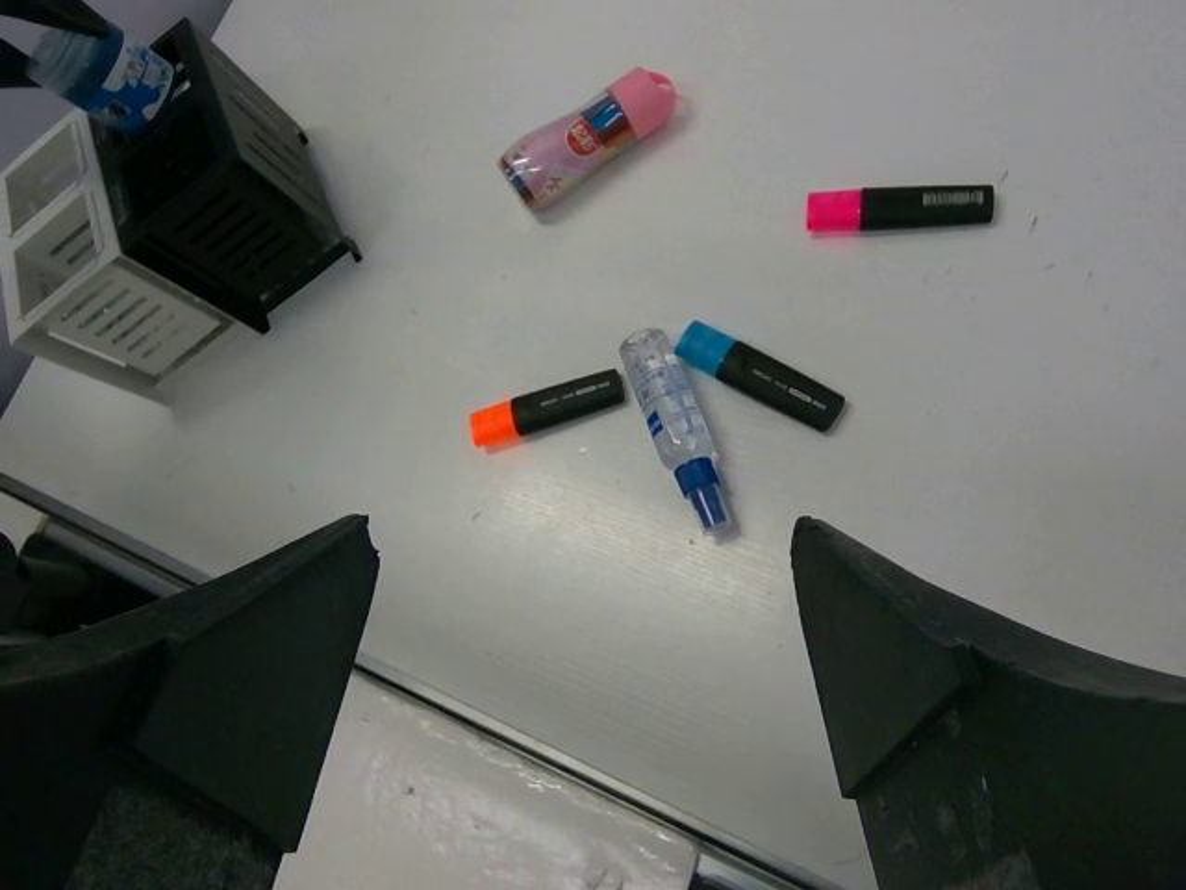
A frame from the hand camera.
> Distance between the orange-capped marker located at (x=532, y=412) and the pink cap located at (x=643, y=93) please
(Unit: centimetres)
23.0 cm
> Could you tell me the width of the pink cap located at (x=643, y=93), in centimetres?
3.9 cm
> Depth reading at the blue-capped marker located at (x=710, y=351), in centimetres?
43.6 cm
